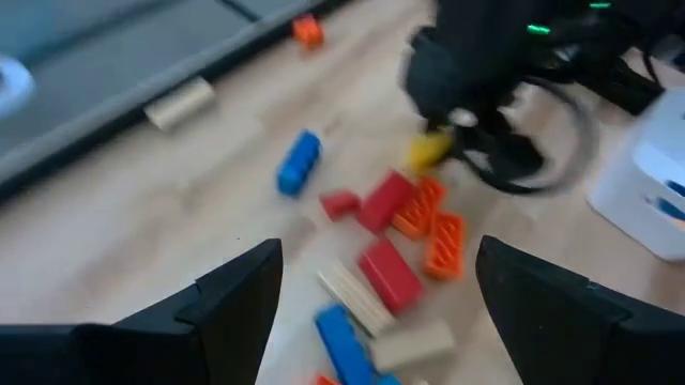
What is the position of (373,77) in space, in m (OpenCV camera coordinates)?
(0.038, -0.165, 0.483)

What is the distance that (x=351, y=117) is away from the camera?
1.441 feet

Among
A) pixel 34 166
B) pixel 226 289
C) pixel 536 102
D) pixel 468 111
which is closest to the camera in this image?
pixel 226 289

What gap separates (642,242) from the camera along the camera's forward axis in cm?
40.5

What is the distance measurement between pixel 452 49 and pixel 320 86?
0.245 m

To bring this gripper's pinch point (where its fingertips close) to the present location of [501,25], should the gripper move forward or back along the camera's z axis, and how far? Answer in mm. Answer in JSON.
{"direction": "forward", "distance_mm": 97}

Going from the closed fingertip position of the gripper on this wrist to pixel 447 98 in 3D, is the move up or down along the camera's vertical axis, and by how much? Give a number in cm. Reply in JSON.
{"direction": "up", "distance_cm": 9.4}

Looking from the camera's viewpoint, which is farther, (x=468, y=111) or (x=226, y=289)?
(x=468, y=111)

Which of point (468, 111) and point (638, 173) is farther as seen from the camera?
point (638, 173)

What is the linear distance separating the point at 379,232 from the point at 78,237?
28.1 cm

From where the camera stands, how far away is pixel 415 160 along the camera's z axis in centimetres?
38.6

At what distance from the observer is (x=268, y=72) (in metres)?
0.453

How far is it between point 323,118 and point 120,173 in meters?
0.230

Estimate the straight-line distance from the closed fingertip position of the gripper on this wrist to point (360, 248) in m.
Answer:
0.245

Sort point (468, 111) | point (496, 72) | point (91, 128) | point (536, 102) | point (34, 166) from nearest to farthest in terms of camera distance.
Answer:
point (496, 72) < point (468, 111) < point (34, 166) < point (91, 128) < point (536, 102)

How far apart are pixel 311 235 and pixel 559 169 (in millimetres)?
341

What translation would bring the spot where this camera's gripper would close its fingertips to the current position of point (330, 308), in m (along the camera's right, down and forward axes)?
(-0.023, 0.074, 0.177)

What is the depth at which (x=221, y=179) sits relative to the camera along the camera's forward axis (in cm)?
36.4

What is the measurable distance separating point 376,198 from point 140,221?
0.748 ft

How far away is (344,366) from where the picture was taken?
26.7cm

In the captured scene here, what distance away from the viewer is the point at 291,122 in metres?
0.419

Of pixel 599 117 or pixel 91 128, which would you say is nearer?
pixel 91 128

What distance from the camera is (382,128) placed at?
0.438m

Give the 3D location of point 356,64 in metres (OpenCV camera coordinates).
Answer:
(0.016, -0.186, 0.490)

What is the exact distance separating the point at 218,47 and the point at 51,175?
0.776 ft

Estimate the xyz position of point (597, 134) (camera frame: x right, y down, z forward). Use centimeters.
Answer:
(36.9, -9.1, 50.3)

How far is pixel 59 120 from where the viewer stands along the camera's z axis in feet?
1.350
